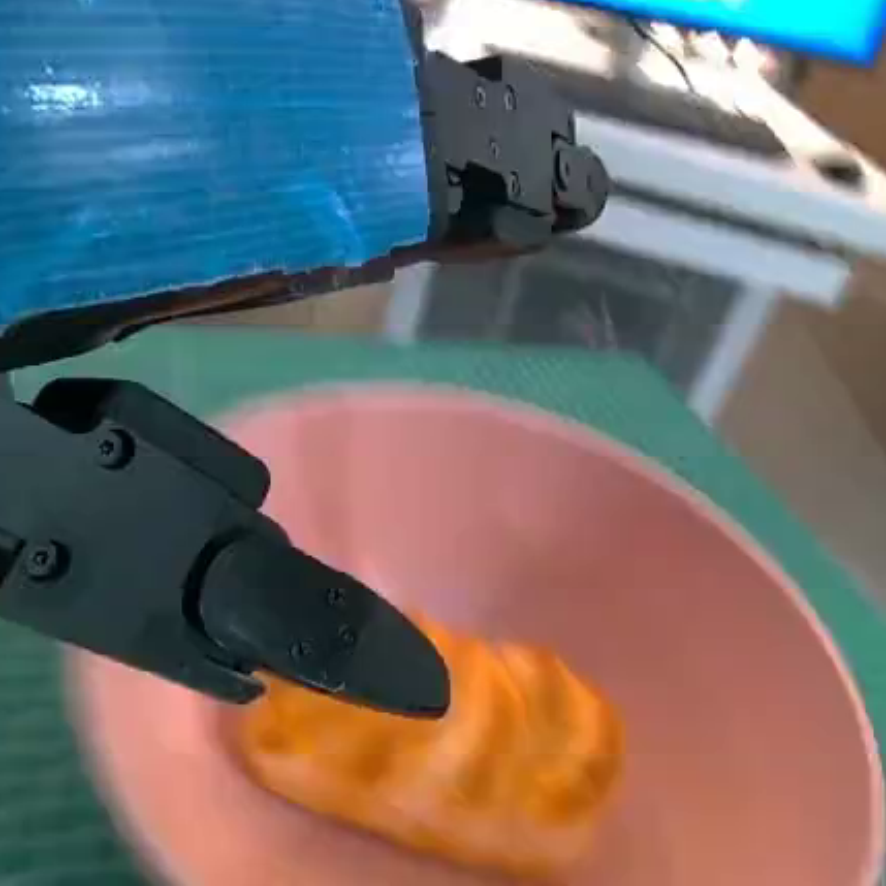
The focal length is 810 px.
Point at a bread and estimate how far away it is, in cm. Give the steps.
Location: (457, 763)
Endpoints: (273, 681), (614, 795)
Size in the image = √((614 - 273)² + (795 - 681)²) = 360 px
Real size ≈ 9.8 cm
Depth = focal length · real size / size in the image = 810 · 9.8 / 360 = 22.1 cm
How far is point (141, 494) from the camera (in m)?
0.087
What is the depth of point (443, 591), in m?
0.298
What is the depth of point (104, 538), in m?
0.084
